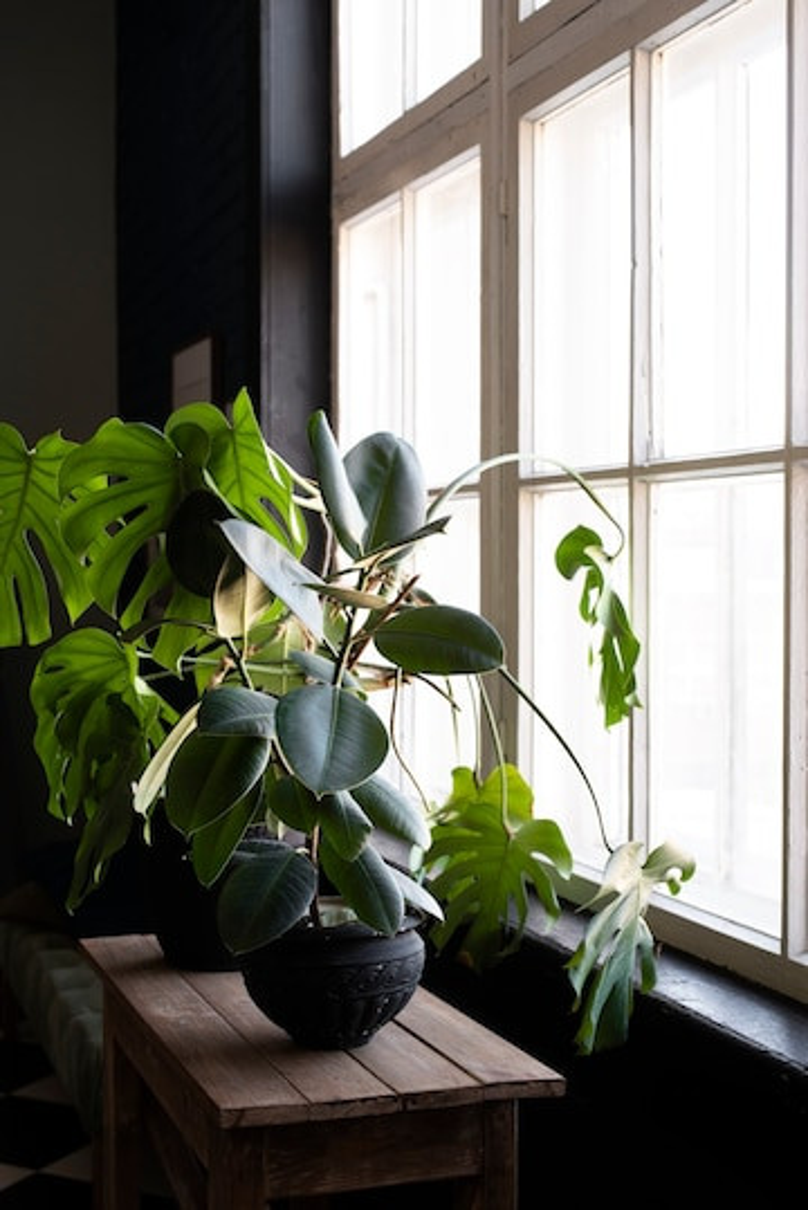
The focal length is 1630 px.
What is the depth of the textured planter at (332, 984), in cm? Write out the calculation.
Edges: (239, 968), (425, 968)
Physical span: about 22.5 cm
Span in the image = 425 - 239 = 186 px
Depth = focal length * physical span / span in the image = 1630 * 22.5 / 186 = 197.2 cm
